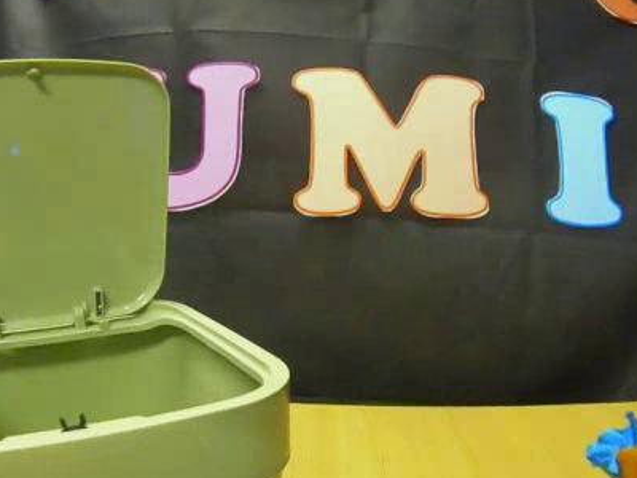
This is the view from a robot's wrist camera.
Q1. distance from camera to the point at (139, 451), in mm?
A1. 147 mm

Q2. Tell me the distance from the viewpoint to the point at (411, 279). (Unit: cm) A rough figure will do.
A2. 84 cm

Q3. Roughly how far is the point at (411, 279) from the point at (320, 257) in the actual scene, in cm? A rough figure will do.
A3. 16 cm

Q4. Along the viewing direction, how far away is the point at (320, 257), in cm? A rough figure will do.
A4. 82 cm

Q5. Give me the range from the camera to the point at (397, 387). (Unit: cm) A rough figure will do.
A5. 83 cm

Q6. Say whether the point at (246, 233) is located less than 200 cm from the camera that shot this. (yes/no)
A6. Yes

